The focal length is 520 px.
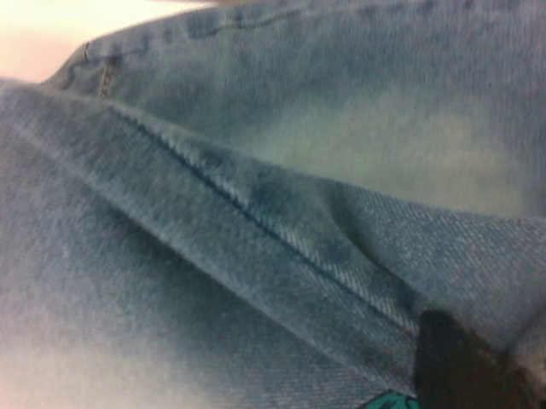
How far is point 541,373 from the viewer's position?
10.7 cm

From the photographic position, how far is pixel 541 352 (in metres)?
0.107

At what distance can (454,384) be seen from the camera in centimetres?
9.2

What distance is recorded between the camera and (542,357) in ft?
0.349

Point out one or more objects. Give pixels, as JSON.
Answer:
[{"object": "leg", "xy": [281, 221]}]

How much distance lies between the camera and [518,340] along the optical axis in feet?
0.377
